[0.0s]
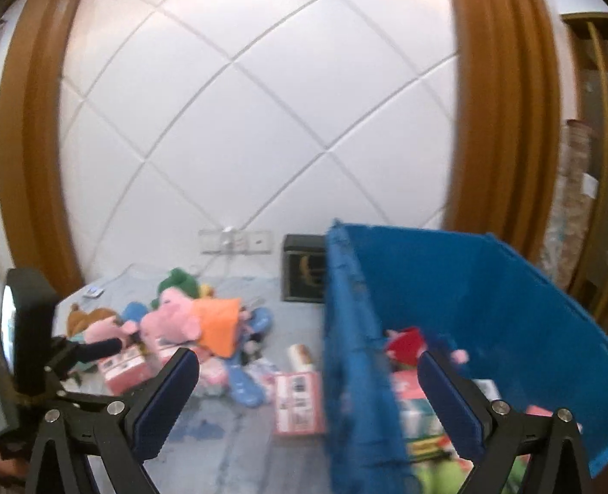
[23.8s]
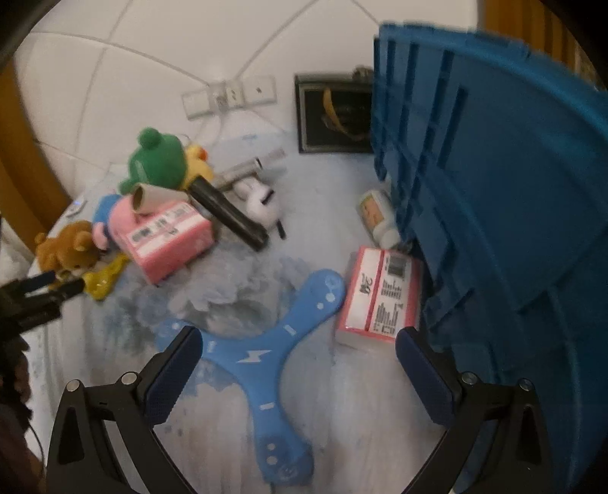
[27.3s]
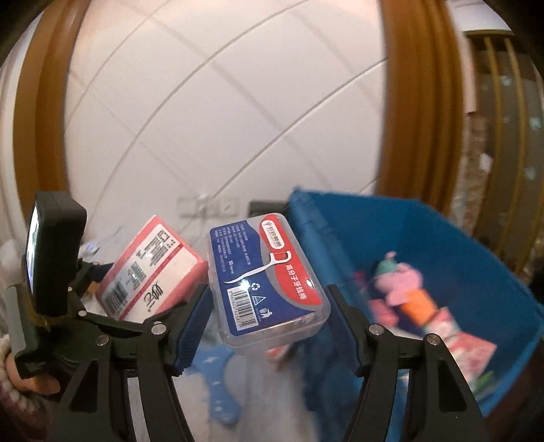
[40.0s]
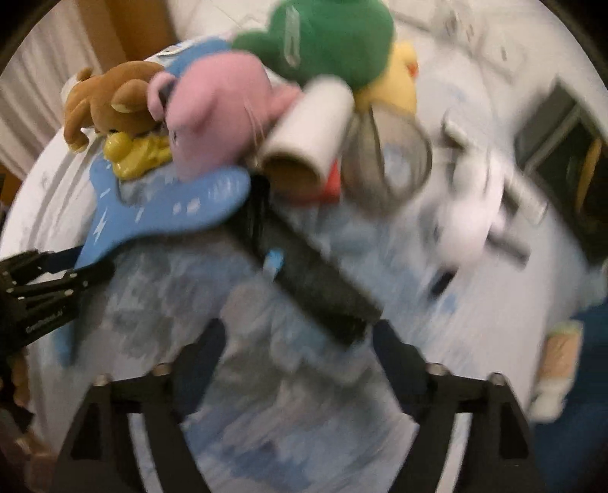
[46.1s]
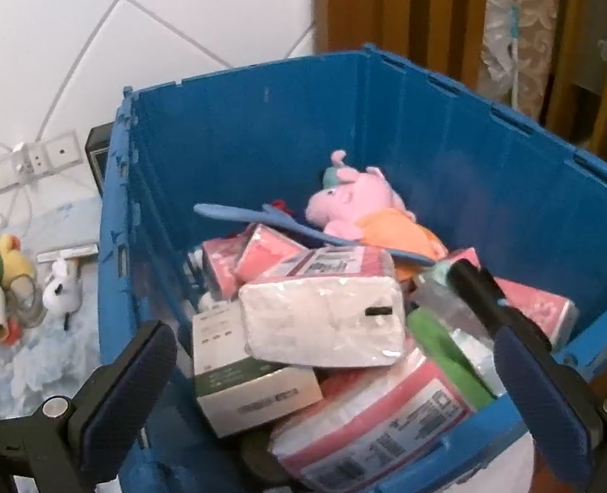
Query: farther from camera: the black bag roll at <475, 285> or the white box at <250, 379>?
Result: The black bag roll
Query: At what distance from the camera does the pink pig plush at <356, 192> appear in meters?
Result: 0.510m
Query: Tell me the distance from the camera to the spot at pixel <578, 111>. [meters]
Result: 1.156m
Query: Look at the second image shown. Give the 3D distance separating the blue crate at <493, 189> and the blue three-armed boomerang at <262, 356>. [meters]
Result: 0.267m
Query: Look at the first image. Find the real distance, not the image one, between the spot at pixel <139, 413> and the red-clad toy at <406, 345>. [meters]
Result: 0.536m
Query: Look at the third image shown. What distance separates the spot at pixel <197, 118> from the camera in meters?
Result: 0.659m
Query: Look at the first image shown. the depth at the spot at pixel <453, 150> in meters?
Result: 0.768m
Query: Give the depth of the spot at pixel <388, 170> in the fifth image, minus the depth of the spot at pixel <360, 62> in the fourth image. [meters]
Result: 0.451m
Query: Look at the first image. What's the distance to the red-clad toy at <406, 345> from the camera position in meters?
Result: 0.497m
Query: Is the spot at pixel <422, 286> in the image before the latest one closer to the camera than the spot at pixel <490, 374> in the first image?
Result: Yes
